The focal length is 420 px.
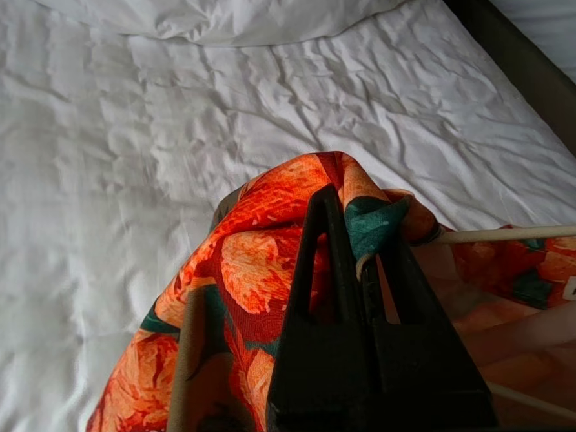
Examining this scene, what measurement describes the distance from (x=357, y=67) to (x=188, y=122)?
1.098ft

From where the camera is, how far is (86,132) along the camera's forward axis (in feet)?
2.02

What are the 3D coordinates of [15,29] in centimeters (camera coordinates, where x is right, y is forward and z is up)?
(-44.8, 70.6, 30.8)

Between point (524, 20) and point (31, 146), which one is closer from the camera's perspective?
point (31, 146)

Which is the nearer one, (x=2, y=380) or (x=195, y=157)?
(x=2, y=380)

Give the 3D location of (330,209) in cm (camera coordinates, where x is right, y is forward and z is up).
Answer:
(1.2, 12.2, 0.2)

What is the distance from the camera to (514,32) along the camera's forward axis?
1.36 metres

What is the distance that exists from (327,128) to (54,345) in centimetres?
47.7

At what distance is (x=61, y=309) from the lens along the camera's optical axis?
0.48m

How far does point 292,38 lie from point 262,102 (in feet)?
0.59

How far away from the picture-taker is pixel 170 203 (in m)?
0.57

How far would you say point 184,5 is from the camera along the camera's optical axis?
722 mm

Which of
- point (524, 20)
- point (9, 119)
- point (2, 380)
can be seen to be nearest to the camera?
point (2, 380)

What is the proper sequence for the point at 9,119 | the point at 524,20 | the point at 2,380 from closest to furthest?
the point at 2,380 < the point at 9,119 < the point at 524,20

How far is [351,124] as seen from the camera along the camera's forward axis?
2.262 ft

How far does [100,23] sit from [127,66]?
11.2cm

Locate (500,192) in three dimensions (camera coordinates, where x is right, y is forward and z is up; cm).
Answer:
(32.6, 62.6, 3.7)

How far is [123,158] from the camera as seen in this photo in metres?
0.60

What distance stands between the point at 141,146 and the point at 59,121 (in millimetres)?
126

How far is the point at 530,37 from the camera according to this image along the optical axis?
131.5 cm

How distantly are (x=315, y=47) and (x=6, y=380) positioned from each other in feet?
2.28

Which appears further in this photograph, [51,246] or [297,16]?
[297,16]

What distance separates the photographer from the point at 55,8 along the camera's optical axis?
0.74 m
